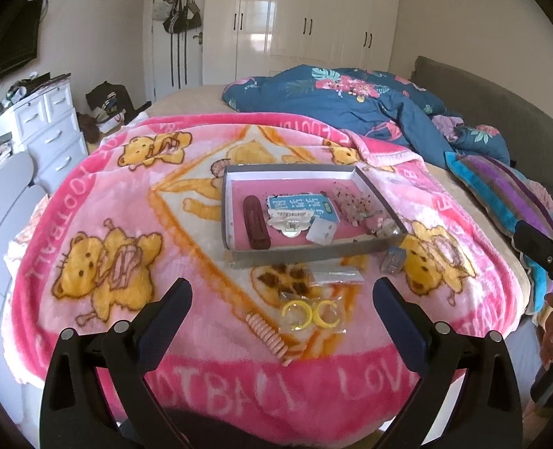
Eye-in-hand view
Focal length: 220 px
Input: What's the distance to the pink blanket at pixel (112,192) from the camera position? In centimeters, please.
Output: 38.2 centimeters
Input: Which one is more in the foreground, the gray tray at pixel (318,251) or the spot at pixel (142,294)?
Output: The spot at pixel (142,294)
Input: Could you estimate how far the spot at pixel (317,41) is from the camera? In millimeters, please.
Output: 1938 millimeters
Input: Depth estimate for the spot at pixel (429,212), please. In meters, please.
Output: 0.443 meters
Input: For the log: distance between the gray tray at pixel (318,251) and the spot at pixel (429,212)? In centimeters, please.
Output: 33.8 centimeters
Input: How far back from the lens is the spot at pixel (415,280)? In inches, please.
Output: 12.1 inches
